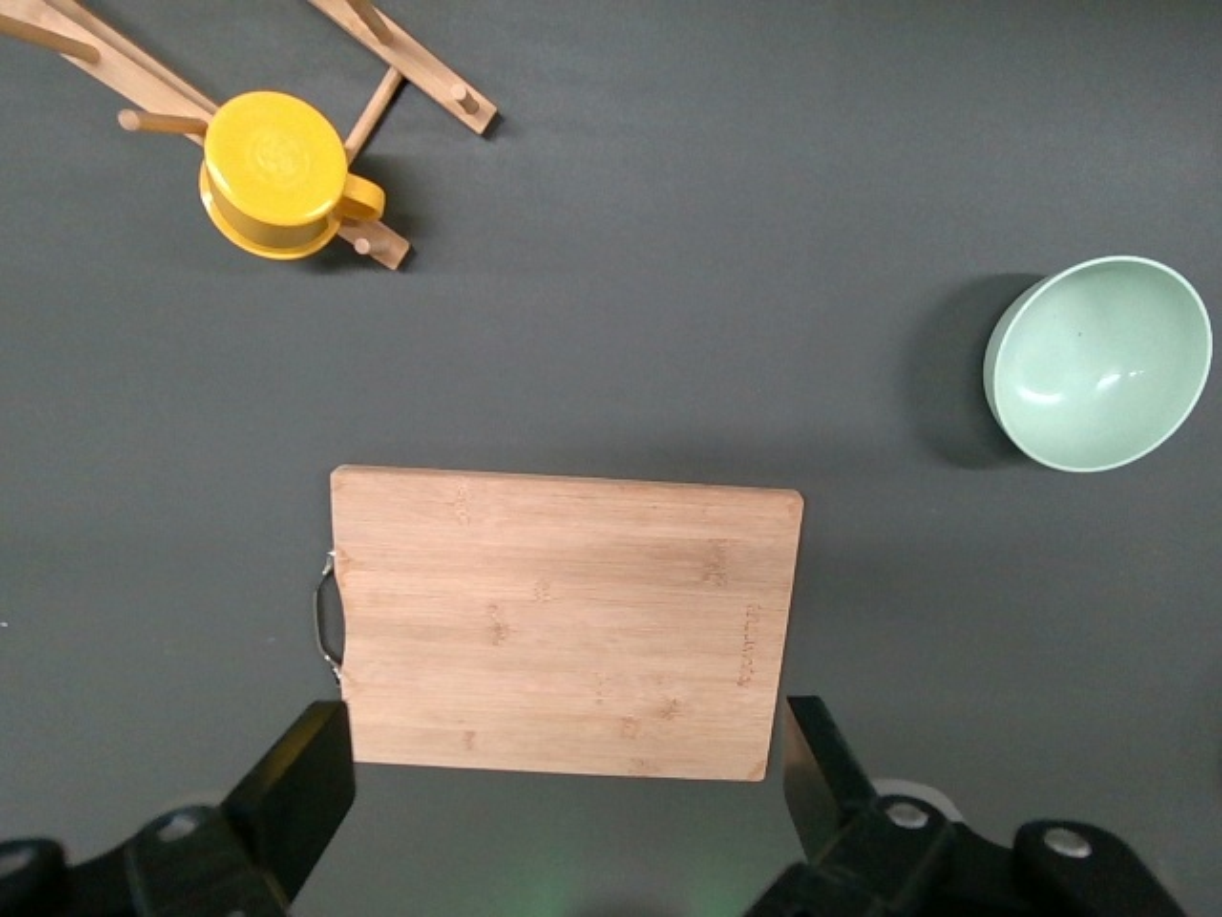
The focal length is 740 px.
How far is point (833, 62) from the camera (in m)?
0.456
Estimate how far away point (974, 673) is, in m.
0.571
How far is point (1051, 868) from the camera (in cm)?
9.2
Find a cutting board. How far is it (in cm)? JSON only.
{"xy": [566, 625], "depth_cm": 54.7}
